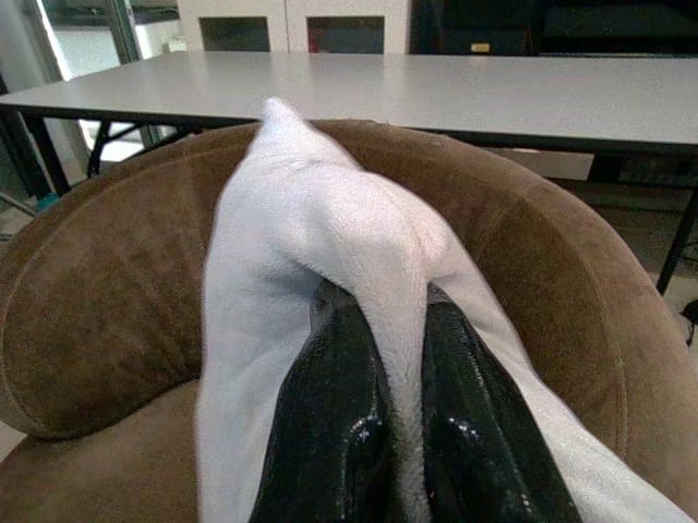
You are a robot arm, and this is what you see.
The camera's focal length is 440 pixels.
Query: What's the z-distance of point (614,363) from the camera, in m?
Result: 0.391 metres
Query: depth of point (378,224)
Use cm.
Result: 7.5 centimetres
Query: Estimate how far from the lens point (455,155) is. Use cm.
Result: 57.0 centimetres
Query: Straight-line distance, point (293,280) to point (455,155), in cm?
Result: 51.3 centimetres
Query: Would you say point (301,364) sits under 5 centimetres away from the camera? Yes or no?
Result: No
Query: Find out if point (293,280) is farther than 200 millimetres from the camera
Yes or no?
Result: No
